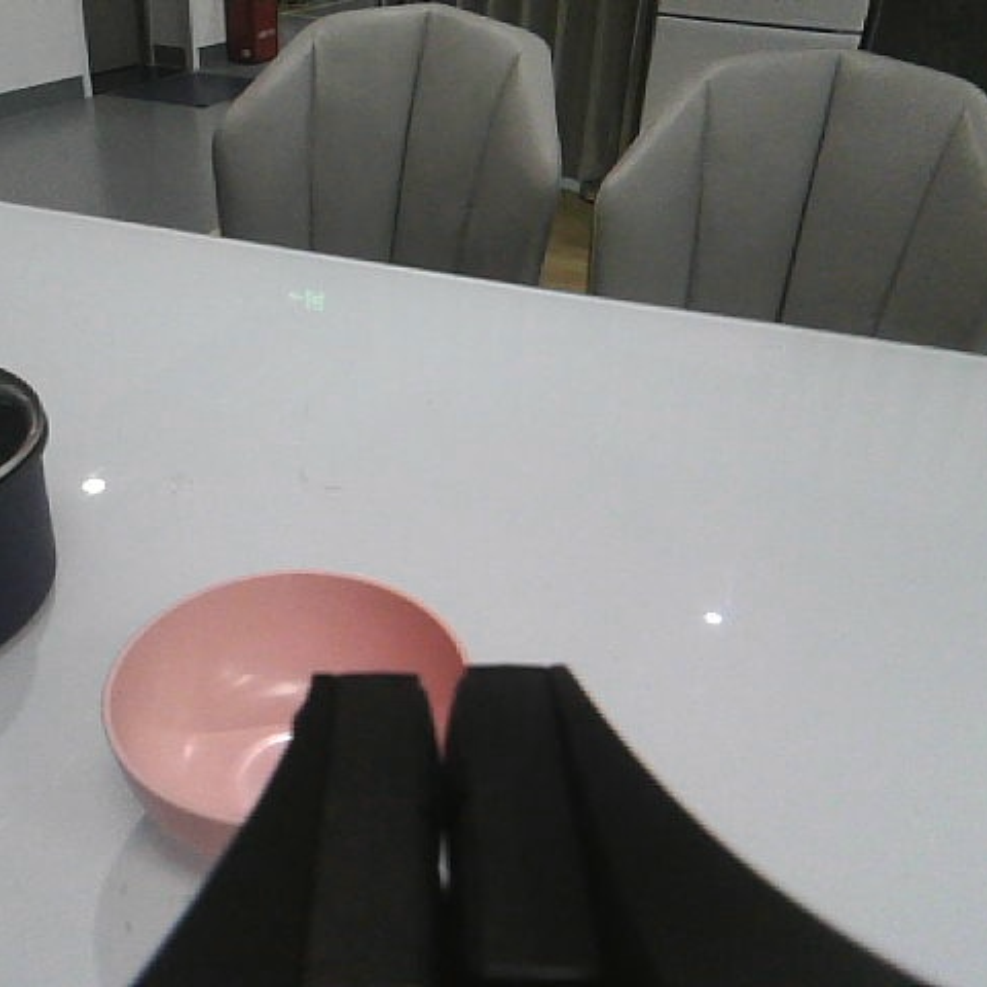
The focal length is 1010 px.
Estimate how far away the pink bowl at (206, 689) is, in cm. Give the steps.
Physical span ≈ 13.0 cm
Edges: (122, 764), (427, 609)
Span in the image = √((427 − 122)² + (764 − 609)²) = 342 px
Depth = focal length × physical span ÷ span in the image = 1010 × 13.0 ÷ 342 = 38.4 cm
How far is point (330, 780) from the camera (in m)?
0.09
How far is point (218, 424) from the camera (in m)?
0.67
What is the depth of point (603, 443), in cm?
67.0
